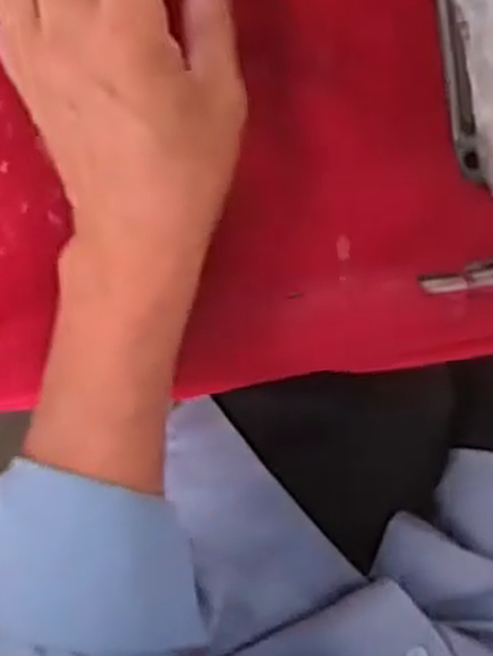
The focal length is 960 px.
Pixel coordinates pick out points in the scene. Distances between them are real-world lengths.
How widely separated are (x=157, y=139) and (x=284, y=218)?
0.252 feet

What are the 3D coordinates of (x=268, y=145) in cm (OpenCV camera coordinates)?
(1.0, -7.8, 40.7)

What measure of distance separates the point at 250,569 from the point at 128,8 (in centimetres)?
28.4

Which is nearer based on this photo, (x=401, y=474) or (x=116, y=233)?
(x=116, y=233)

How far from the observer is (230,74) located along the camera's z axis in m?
0.38

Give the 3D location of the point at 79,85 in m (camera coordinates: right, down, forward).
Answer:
(-0.062, -0.091, 0.356)

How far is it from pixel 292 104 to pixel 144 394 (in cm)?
13.8

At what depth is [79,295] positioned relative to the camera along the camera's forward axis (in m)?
0.38

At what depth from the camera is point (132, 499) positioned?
1.299 ft

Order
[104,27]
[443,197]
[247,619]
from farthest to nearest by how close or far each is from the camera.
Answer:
[247,619]
[443,197]
[104,27]

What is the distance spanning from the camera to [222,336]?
0.41 metres

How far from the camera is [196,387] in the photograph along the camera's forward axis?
0.41 metres

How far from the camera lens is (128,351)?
1.202ft

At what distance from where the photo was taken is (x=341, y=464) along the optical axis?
19.59 inches

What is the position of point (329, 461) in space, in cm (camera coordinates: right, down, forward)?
(4.3, 6.9, 49.9)

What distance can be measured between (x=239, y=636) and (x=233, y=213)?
0.22m

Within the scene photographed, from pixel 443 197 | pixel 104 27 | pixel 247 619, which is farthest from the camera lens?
pixel 247 619

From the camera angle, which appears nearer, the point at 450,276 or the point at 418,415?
the point at 450,276

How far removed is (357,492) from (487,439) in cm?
13.2

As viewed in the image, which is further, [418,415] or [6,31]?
[418,415]

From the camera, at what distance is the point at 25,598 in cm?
37.5

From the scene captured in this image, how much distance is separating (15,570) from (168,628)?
67 mm

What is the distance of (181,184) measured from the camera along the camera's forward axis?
0.36m
